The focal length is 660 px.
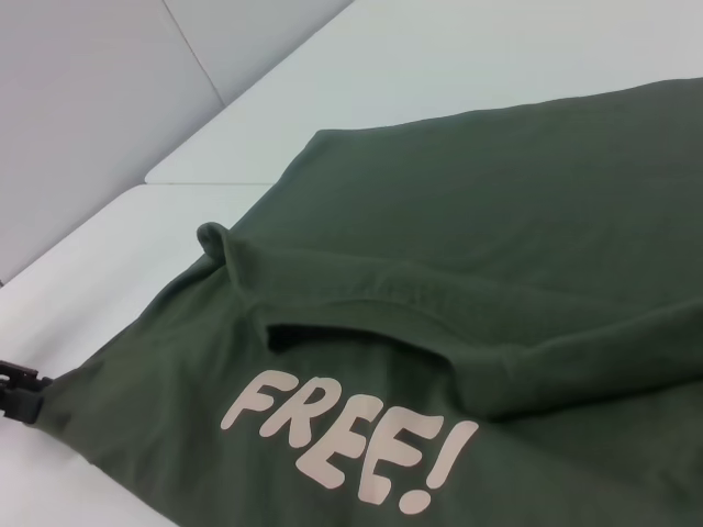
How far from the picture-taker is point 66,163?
0.828m

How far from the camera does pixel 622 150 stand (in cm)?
44.2

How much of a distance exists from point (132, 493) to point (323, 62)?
706 mm

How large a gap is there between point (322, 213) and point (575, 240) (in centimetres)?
23.9

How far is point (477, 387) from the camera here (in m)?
0.312

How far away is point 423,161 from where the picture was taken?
55.7cm

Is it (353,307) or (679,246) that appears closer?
(679,246)

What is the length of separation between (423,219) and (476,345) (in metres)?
0.156

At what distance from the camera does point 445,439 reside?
0.310 metres

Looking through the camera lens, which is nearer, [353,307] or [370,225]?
[353,307]

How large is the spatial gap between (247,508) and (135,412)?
0.145 m

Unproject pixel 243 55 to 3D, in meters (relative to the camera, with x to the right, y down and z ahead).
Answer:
(-0.173, -0.316, 1.008)

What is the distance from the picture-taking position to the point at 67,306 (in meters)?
0.654

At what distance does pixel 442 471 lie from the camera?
0.295m

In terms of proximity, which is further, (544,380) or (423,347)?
(423,347)

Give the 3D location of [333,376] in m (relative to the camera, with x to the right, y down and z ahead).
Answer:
(-0.014, 0.065, 0.385)

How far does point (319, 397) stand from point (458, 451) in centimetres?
10.1

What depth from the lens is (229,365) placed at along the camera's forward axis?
43.7 cm

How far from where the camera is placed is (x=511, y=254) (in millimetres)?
406

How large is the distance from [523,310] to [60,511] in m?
0.298

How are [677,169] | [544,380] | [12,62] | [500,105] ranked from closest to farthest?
[544,380]
[677,169]
[500,105]
[12,62]

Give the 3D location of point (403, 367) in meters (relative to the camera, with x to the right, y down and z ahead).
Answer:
(0.025, 0.056, 0.364)

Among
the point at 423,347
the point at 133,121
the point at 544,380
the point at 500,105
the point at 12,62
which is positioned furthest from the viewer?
the point at 133,121
